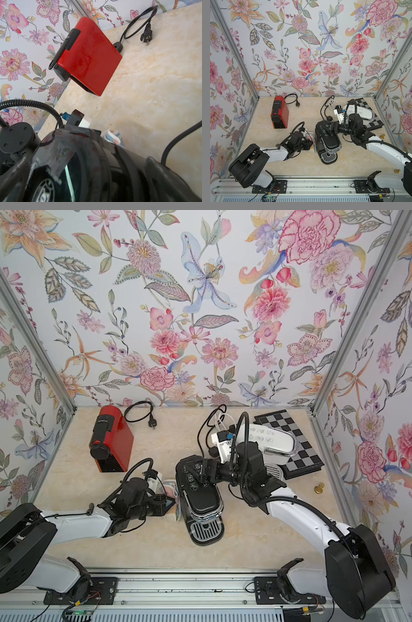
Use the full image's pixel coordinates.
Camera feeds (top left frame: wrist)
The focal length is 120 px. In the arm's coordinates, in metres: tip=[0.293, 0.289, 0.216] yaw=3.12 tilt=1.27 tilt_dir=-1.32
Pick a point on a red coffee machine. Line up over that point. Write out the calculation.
Red coffee machine: at (87, 57)
Going straight down, the gripper lands at: (162, 187)
Error right in the image ≈ -0.078 m
Error up in the image ≈ 0.337 m
Image right, in the arm's axes = (cos(yaw), sin(yaw)) = (cos(3.12), sin(3.12)) = (-1.000, 0.022)
Image up, in the arm's axes = (-sin(yaw), cos(yaw)) = (-0.022, -1.000)
Move = error right · image right + error up · image up = -0.078 · (-1.000, 0.022) + 0.337 · (-0.022, -1.000) = (0.071, -0.339) m
Goal = tip + move = (0.293, 0.289) + (0.071, -0.339) = (0.364, -0.050) m
Length of the move = √(0.071² + (-0.339)²) = 0.346 m
Lined up before moving (within 0.02 m)? 0.346 ≥ 0.02, so no
